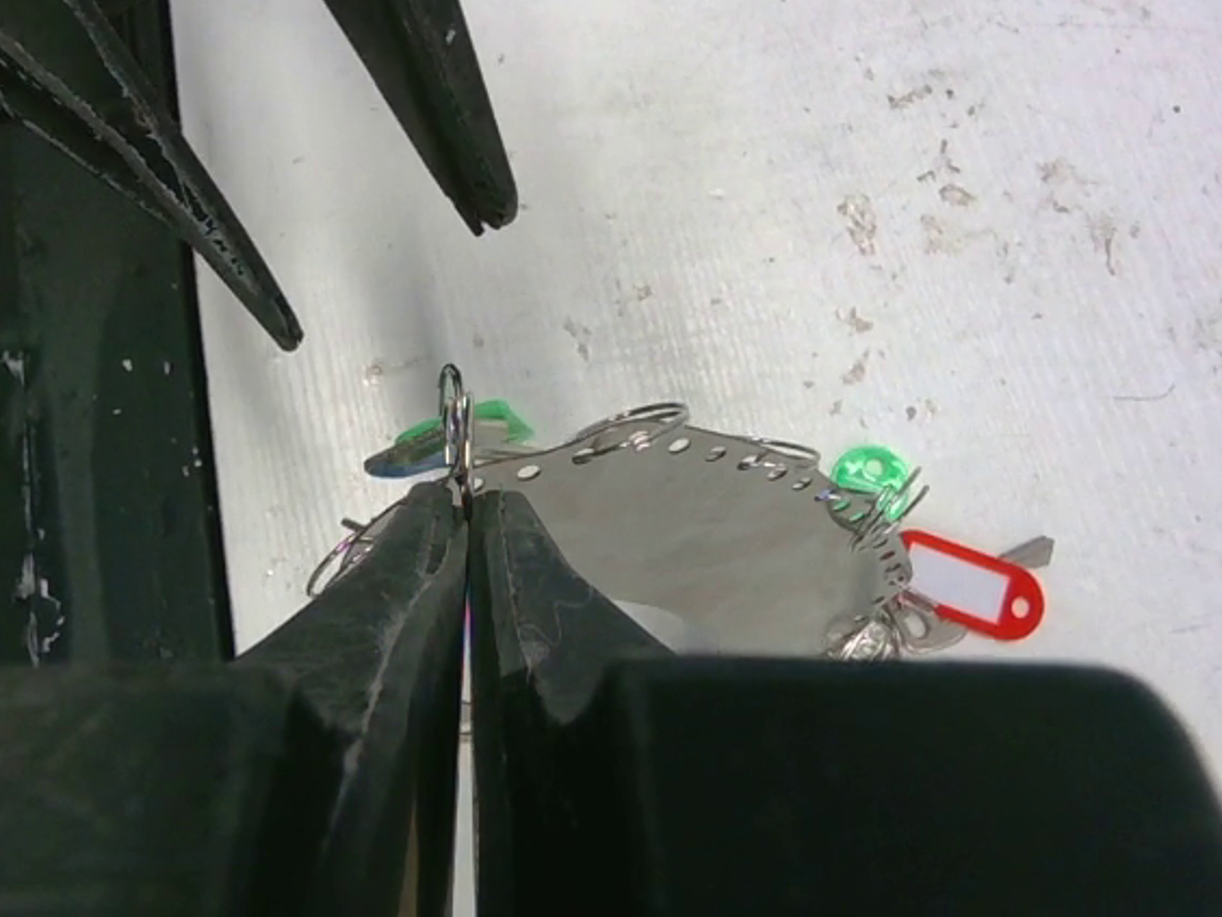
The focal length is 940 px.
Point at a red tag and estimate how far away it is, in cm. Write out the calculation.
Position in the image: (980, 590)
Edges: (955, 620), (980, 552)
Size in the image = sqrt((980 - 955)^2 + (620 - 552)^2) = 72 px
Physical size: about 2.1 cm
Depth = focal length * physical size / size in the image = 940 * 2.1 / 72 = 27.4 cm
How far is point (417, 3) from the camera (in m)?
0.140
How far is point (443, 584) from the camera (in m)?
0.103
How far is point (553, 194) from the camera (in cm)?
32.6
